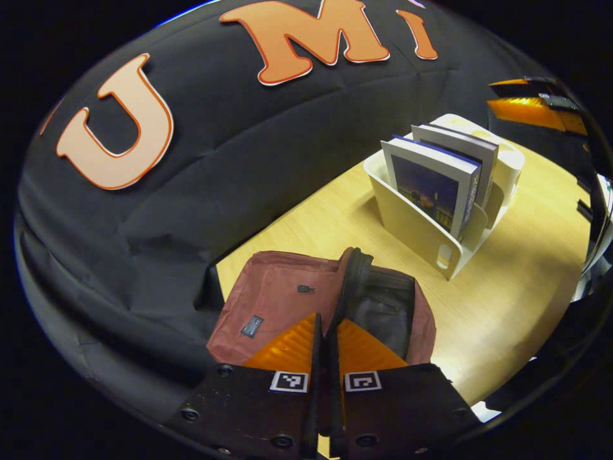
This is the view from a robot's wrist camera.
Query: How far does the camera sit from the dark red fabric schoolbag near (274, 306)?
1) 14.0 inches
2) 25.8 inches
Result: 1
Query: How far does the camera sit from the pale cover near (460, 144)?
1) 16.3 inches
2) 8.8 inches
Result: 2
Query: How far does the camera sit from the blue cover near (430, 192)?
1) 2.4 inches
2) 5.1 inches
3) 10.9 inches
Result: 3
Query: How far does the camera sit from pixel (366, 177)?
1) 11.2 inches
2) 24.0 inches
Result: 2
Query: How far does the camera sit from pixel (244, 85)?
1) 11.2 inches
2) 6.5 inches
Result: 1
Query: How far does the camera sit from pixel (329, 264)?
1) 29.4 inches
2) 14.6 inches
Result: 2
